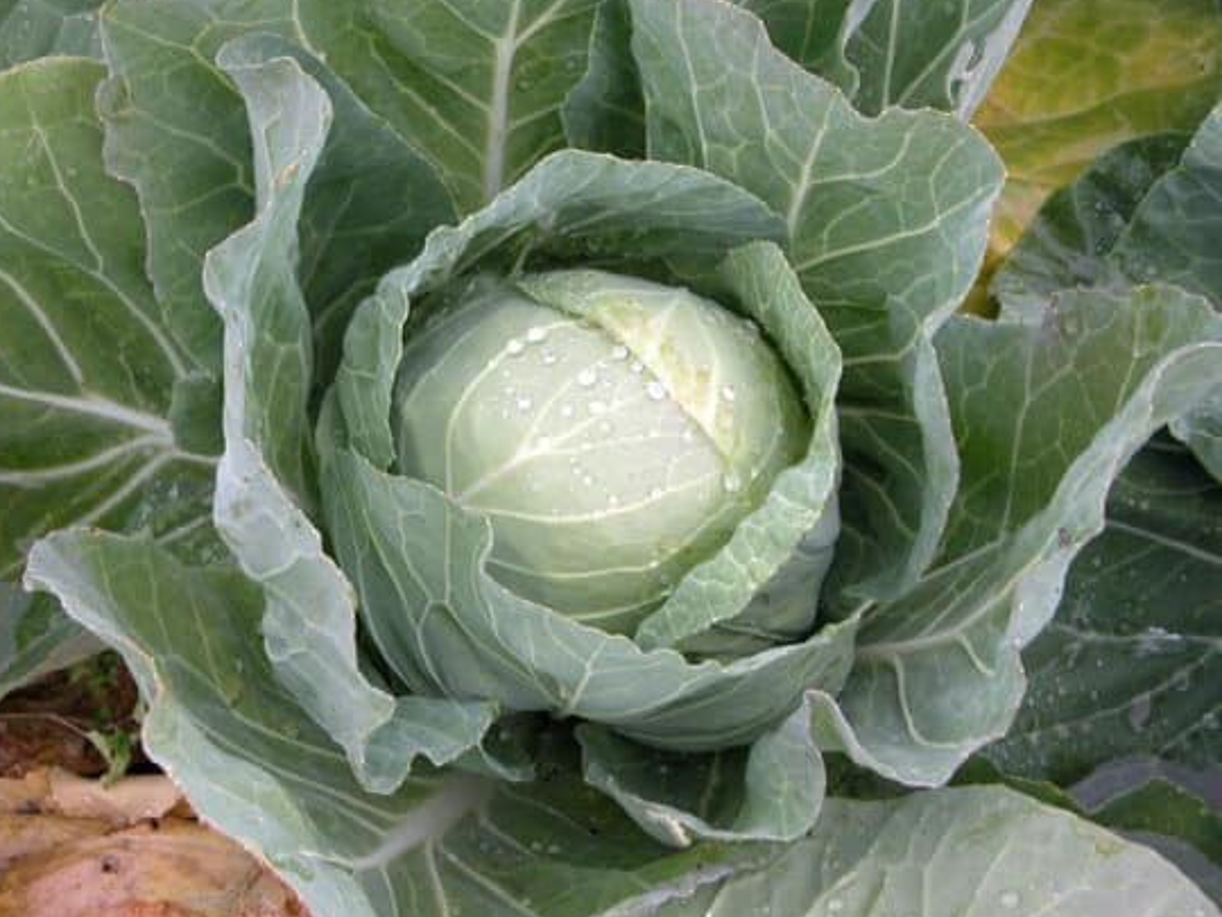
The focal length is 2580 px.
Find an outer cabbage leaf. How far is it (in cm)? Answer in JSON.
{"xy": [286, 433], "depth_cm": 98.1}
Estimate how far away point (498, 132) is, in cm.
106.0
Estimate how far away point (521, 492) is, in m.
0.929
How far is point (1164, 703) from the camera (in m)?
1.174
